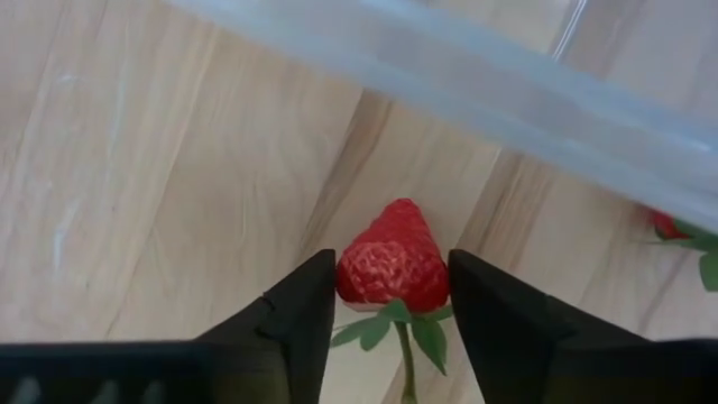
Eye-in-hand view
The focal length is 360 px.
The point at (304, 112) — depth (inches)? 4 inches
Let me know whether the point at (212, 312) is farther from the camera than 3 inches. yes
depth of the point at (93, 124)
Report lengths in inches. 4 inches
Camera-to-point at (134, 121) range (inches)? 4 inches
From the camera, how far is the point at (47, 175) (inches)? 4 inches
